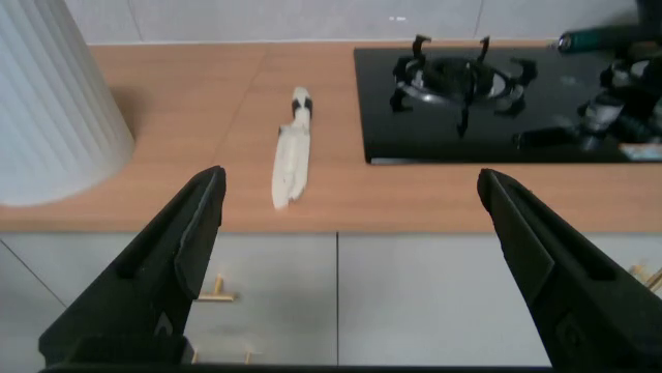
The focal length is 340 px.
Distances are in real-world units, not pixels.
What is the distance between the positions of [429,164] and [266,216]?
19.1 centimetres

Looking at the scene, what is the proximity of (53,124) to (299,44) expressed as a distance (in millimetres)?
450

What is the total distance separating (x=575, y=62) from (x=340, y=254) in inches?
21.97

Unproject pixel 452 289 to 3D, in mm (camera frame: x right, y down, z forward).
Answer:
(169, 143, 462)

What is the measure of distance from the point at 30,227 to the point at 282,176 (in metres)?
0.280

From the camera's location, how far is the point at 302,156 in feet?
1.251

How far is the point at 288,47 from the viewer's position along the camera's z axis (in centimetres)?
65.9

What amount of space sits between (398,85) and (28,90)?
445mm

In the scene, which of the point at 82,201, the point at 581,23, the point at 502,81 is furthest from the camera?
the point at 581,23

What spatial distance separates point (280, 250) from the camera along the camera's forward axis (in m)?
0.421

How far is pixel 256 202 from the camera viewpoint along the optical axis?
34.5 cm

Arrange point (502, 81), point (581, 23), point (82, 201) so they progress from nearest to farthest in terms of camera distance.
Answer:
point (82, 201), point (502, 81), point (581, 23)

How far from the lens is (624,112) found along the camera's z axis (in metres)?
0.484

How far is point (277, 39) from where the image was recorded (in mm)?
802

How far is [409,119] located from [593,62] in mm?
421

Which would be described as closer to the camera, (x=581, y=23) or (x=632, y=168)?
(x=632, y=168)

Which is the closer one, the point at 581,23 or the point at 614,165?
the point at 614,165

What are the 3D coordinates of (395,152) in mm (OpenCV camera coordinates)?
(79, -37, 401)

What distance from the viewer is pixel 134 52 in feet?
2.076

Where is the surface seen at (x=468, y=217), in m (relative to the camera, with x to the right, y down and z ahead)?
(0.140, 0.032, 0.340)

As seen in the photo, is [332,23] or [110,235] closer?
[110,235]

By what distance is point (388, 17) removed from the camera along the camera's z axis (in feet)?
2.552

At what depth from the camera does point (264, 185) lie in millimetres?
356
